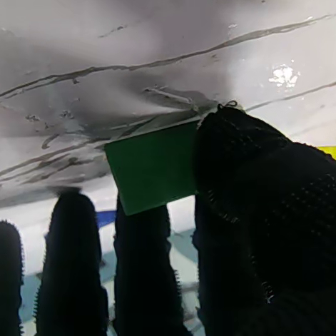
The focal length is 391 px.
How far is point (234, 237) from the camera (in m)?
0.105
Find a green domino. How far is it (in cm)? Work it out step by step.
Position in the image: (152, 166)
Endpoints: (151, 131), (173, 201)
Apparent size = √((173 − 151)² + (201 − 131)²) = 73 px
Physical size ≈ 1.7 cm
Distance = focal length × physical size / apparent size = 391 × 1.7 / 73 = 9.1 cm
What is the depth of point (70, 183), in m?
0.115
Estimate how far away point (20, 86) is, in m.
0.067
